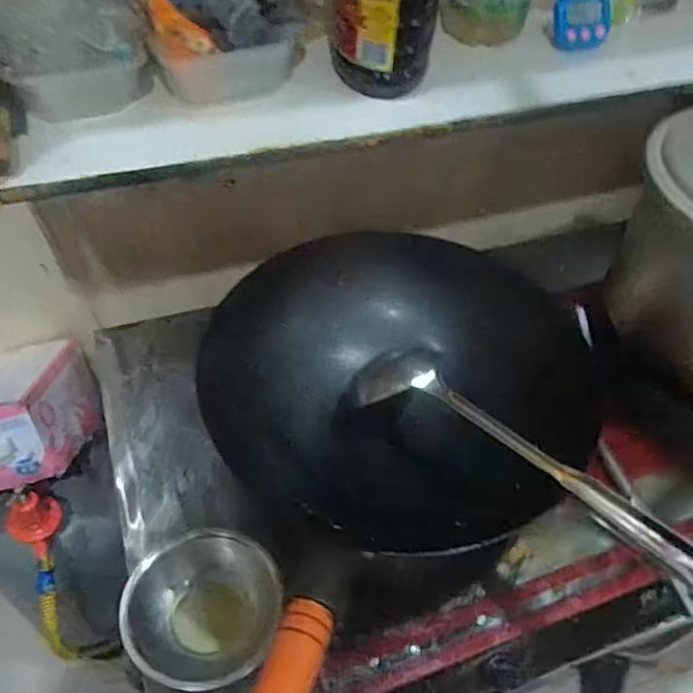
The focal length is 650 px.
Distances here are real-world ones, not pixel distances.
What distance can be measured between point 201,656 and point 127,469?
0.757 feet

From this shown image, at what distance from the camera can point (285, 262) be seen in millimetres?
668

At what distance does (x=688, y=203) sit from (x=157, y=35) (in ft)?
1.70

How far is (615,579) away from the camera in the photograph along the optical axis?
0.61 meters

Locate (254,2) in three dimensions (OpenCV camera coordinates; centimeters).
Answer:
(-8.9, -32.5, 63.1)

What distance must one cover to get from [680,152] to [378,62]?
11.96 inches

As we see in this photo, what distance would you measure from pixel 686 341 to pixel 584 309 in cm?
12.7

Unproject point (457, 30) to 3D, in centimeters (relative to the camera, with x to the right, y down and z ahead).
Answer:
(13.2, -37.8, 80.5)

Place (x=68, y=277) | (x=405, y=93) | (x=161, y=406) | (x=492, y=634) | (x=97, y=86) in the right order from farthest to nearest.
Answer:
1. (x=68, y=277)
2. (x=161, y=406)
3. (x=405, y=93)
4. (x=97, y=86)
5. (x=492, y=634)

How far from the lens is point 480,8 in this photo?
2.460ft

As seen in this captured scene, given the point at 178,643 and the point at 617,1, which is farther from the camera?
the point at 617,1

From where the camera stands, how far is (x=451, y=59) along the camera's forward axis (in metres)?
0.79

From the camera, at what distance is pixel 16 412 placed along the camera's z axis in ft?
2.69

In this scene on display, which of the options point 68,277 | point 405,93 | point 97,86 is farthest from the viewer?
point 68,277

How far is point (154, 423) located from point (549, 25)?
2.223 ft

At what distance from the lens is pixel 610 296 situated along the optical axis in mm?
752

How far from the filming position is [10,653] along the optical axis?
1.45 m

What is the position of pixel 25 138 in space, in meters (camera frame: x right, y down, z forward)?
(-0.301, -0.193, 0.608)

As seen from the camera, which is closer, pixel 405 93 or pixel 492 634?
pixel 492 634

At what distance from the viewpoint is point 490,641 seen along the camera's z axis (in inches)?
22.43

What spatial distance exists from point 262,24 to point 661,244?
465 millimetres

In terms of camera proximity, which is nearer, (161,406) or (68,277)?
(161,406)

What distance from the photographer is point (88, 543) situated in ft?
3.38
